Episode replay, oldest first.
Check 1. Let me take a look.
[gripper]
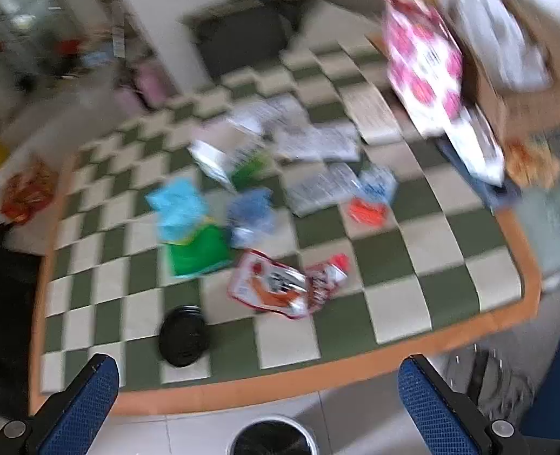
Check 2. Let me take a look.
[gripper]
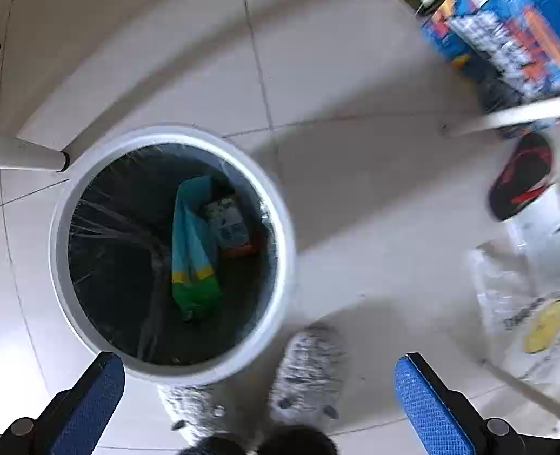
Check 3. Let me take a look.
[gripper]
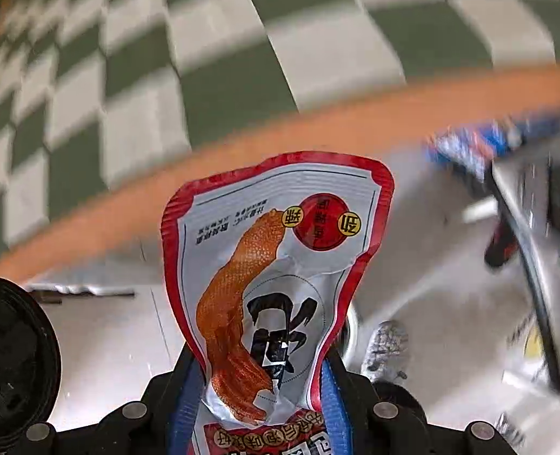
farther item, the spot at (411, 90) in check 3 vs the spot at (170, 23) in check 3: The spot at (170, 23) in check 3.
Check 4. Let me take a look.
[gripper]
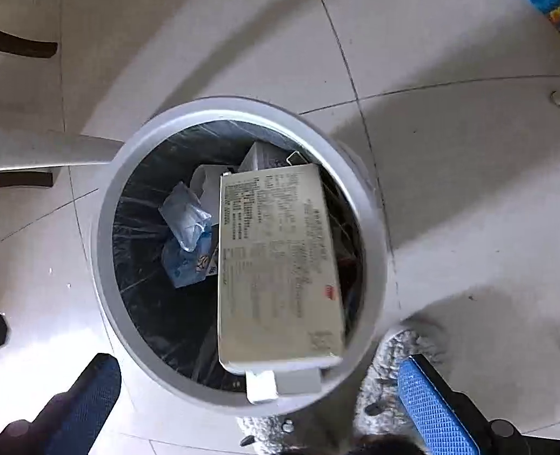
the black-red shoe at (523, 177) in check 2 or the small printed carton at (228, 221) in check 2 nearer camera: The small printed carton.
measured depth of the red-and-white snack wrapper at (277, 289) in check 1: 44.9cm.
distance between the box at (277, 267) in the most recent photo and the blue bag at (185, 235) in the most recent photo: 11.5cm.
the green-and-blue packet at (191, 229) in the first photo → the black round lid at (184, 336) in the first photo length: 16.0cm.
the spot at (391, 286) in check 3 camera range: 86.2cm.
